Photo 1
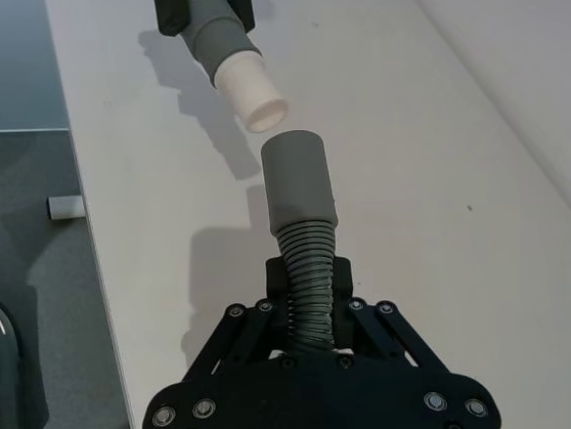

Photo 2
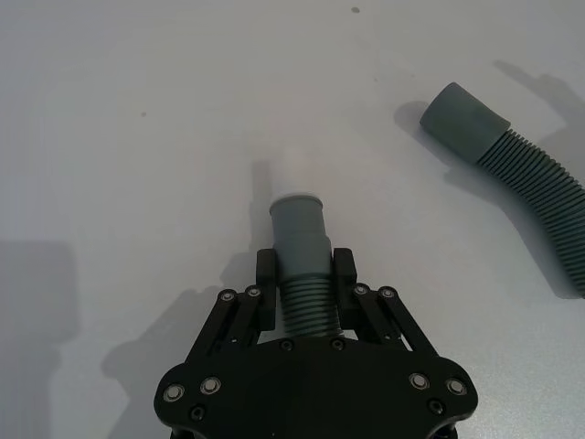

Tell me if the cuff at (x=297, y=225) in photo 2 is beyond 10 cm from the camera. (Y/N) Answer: Y
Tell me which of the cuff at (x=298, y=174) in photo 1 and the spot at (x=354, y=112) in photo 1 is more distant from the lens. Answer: The spot at (x=354, y=112) in photo 1 lies farther out.
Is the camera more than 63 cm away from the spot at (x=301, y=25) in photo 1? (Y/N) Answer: N
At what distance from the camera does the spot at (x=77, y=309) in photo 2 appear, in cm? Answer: Roughly 14.3 cm from the viewpoint.
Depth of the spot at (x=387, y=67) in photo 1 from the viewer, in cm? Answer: The spot at (x=387, y=67) in photo 1 sits about 43.2 cm away.
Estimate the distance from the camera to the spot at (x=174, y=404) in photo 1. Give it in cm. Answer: Around 10.6 cm.
